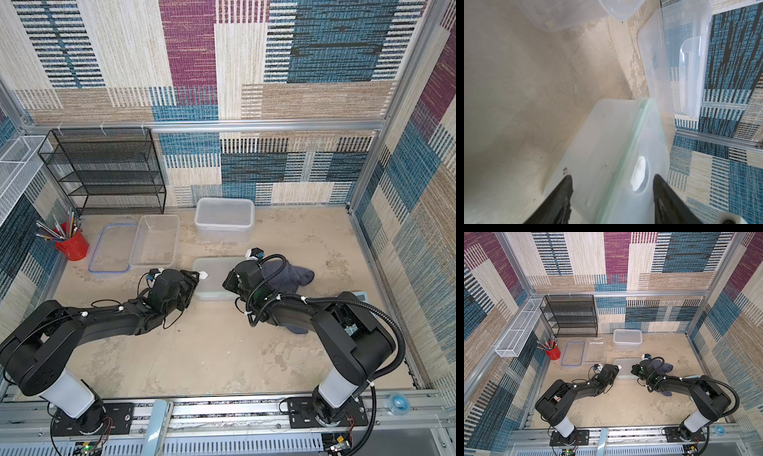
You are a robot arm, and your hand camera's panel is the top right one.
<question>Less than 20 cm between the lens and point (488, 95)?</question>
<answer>Yes</answer>
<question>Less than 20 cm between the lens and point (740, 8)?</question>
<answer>No</answer>
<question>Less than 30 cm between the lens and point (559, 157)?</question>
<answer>Yes</answer>
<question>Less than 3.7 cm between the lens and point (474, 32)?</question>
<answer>No</answer>
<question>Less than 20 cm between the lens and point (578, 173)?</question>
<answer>Yes</answer>
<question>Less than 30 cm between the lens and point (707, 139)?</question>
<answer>No</answer>
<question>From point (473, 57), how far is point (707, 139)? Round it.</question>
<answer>Around 84 cm</answer>
